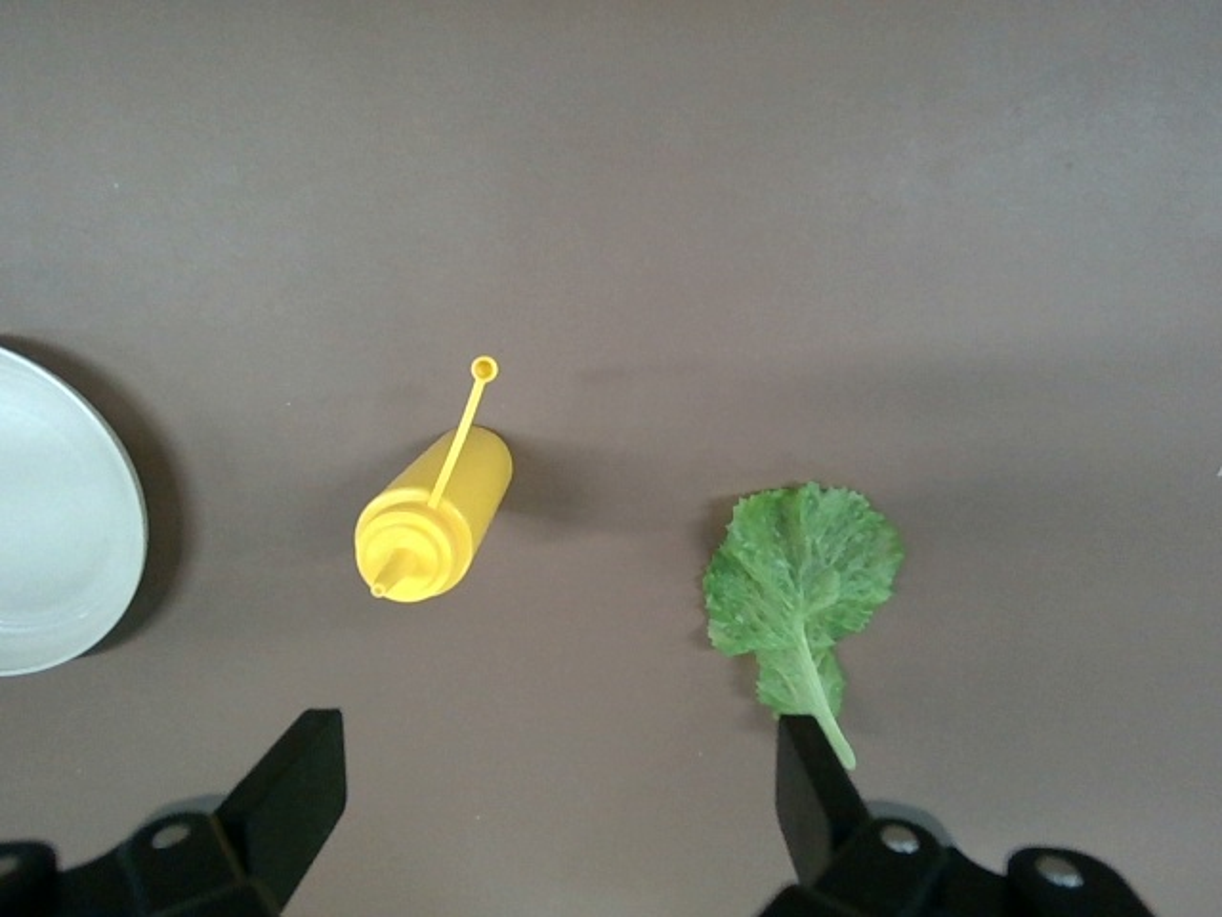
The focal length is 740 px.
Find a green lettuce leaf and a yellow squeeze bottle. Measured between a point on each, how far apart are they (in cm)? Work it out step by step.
Green lettuce leaf: pixel (799, 574), depth: about 43.0 cm
Yellow squeeze bottle: pixel (422, 530), depth: about 28.5 cm
Offset across the image: about 18.5 cm
Depth offset = 43.0 - 28.5 = 14.5 cm
Distance = sqrt(offset across the image^2 + depth offset^2) = sqrt(18.5^2 + 14.5^2) = 23.5 cm
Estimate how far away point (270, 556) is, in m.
0.442
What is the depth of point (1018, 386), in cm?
42.7
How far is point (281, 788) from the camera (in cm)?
12.2
